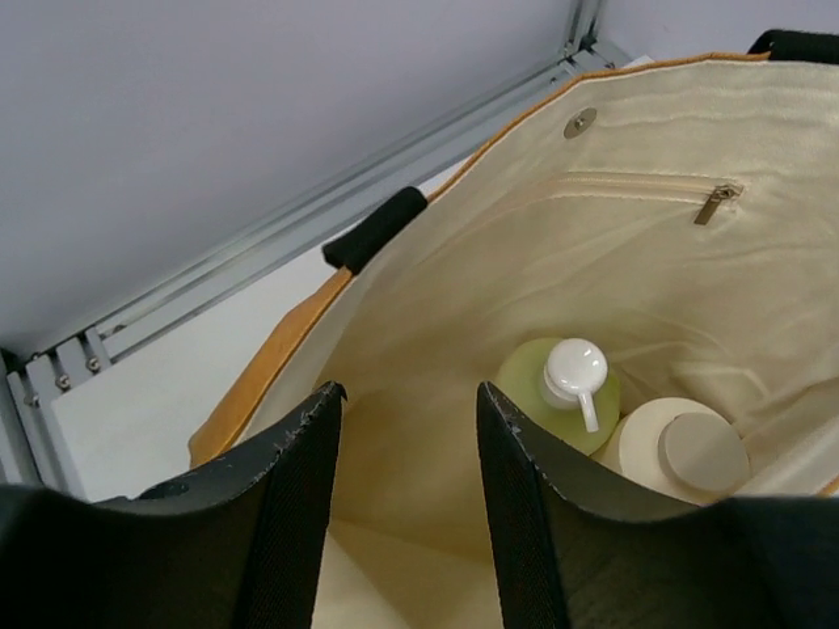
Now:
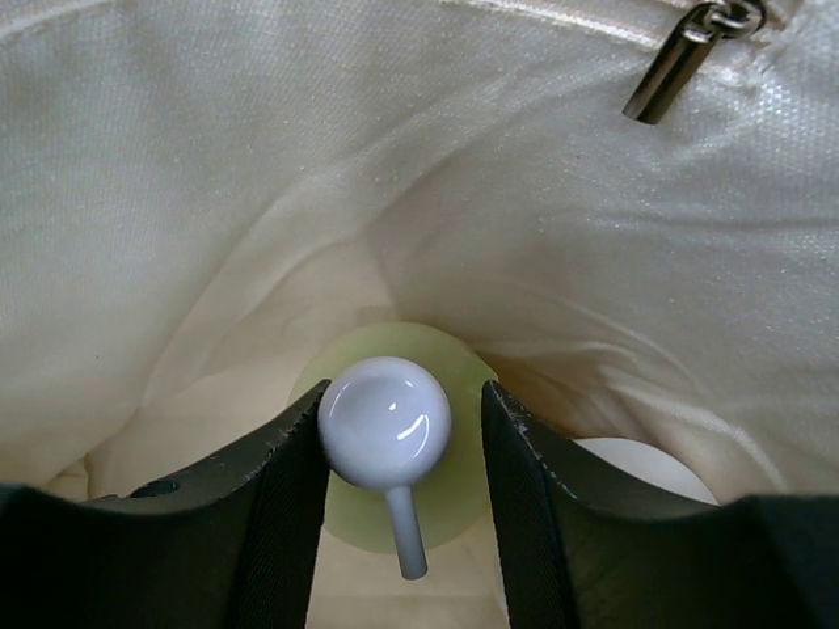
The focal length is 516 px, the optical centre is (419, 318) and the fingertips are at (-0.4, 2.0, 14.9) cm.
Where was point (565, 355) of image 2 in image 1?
[649, 353]
